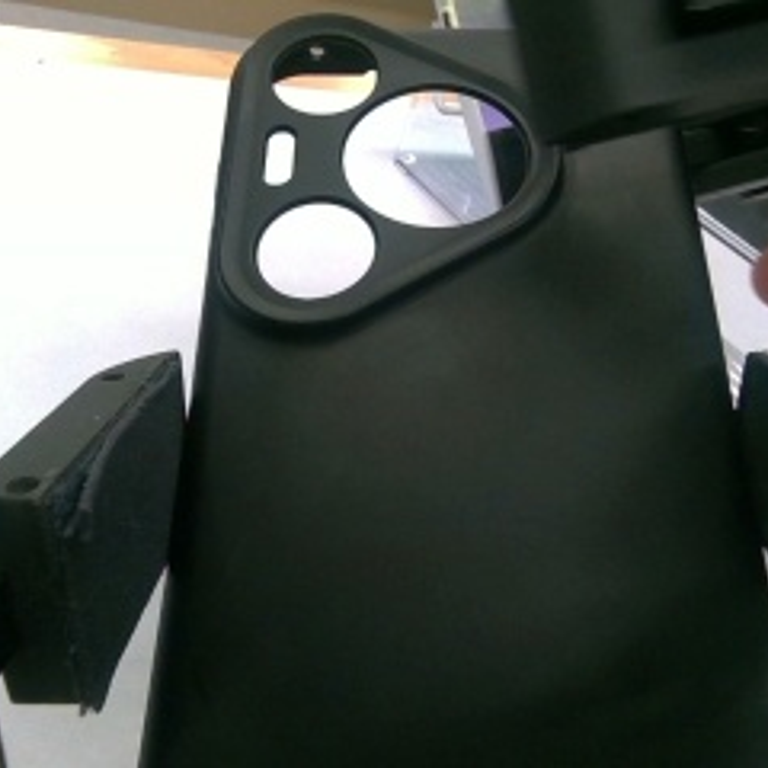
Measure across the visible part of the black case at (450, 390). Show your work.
Physical size ~ 6.8 cm
Edges: (195, 390), (723, 392)
Apparent size = sqrt((723 - 195)**2 + (392 - 390)**2) = 528 px
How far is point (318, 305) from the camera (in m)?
0.09
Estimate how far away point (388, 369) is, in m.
0.09
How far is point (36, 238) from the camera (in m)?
0.25
